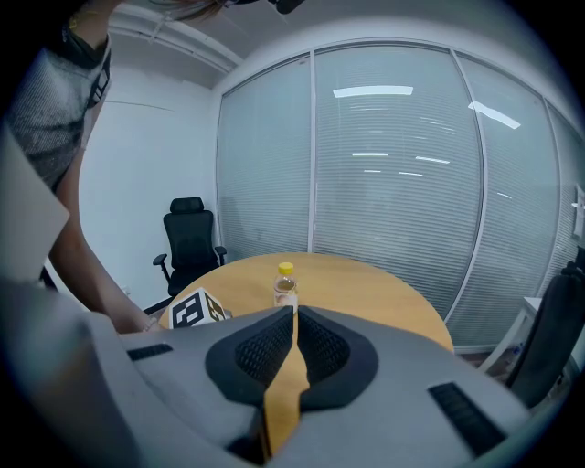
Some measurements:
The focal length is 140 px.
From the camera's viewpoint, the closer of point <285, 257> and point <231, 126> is point <285, 257>.
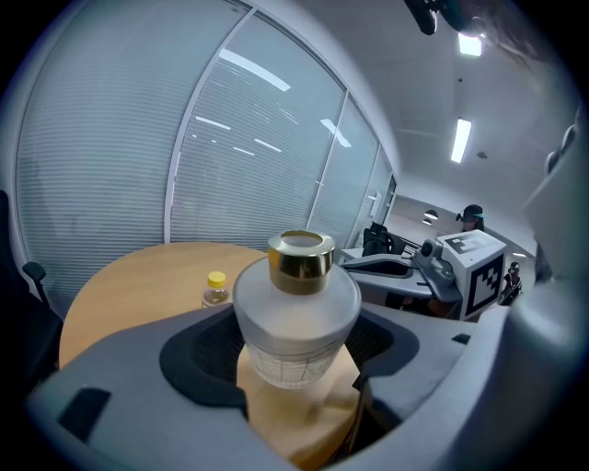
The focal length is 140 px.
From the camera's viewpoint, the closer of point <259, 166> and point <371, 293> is point <371, 293>.
